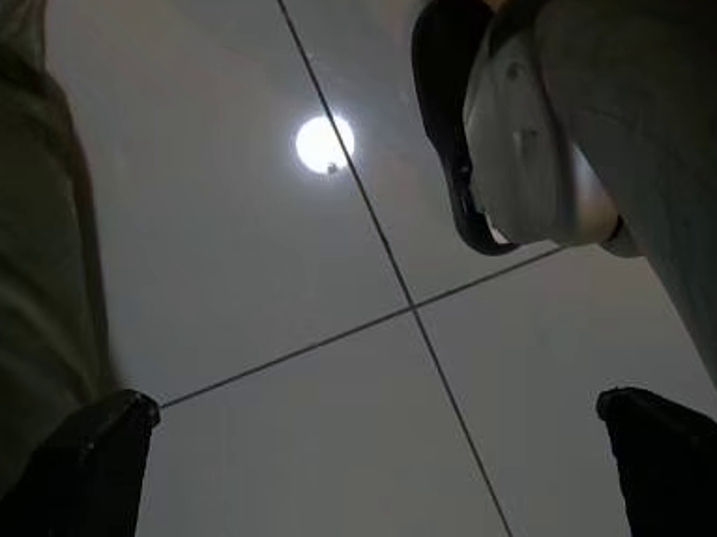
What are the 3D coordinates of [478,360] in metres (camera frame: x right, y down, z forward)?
(0.110, 0.084, 0.686)

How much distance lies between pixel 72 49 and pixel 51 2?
35 millimetres

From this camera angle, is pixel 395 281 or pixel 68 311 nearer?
pixel 68 311

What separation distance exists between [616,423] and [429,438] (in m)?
0.622

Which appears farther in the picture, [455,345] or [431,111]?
[455,345]

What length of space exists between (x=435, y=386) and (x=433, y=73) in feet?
0.929

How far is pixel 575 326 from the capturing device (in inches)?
26.76

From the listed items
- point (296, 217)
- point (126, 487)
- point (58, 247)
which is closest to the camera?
point (126, 487)

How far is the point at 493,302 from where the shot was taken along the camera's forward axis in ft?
2.188

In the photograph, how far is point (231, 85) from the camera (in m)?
0.589

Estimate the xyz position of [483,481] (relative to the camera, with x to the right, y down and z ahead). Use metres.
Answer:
(0.125, 0.211, 0.734)

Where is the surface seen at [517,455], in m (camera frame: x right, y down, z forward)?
(0.155, 0.182, 0.725)

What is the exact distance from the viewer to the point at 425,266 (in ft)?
2.142

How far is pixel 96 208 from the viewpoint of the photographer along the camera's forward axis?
61.5 cm

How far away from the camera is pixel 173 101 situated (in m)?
0.589

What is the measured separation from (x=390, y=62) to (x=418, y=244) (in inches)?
5.94

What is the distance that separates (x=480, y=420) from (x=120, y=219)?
0.374 metres

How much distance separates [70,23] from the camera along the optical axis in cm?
56.3

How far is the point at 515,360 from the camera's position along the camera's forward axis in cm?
68.8

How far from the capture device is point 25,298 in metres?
0.499

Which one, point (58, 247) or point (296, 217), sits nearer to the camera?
point (58, 247)

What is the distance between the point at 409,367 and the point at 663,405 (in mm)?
590

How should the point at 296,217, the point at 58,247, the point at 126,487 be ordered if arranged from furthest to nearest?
the point at 296,217 → the point at 58,247 → the point at 126,487
